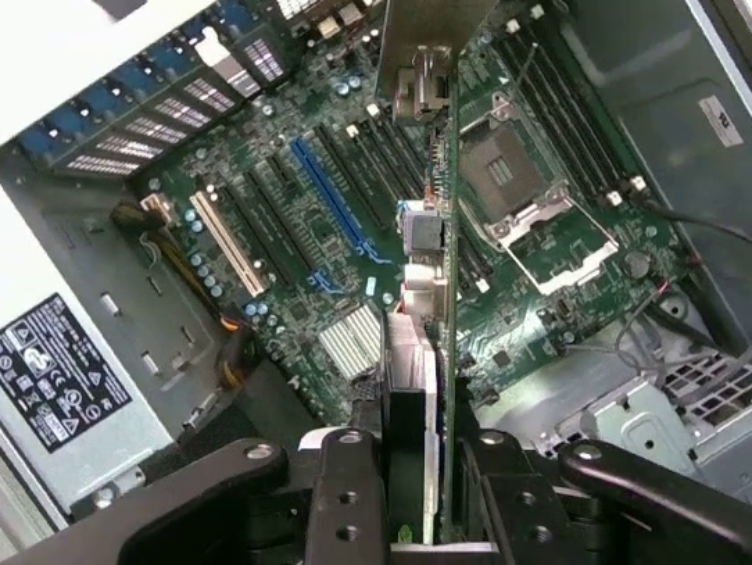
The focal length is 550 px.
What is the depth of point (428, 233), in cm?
13.8
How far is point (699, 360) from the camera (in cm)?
41.9
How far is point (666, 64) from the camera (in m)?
0.315
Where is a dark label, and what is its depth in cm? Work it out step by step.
Location: (42, 357)
Endpoints: (16, 320), (89, 426)
Size in pixels = √((89 − 16)² + (426 − 320)²) = 129 px
Physical size ≈ 6.3 cm
Depth = focal length × physical size ÷ size in pixels = 550 × 6.3 ÷ 129 = 26.9 cm
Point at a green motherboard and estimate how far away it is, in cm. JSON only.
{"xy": [301, 176], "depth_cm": 40.4}
